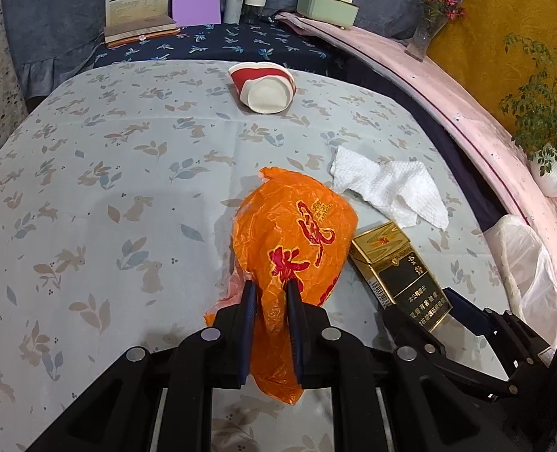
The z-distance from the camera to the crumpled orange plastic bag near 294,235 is 130 mm.
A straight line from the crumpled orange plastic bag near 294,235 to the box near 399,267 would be 95 mm long.
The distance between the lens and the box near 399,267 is 169 mm.
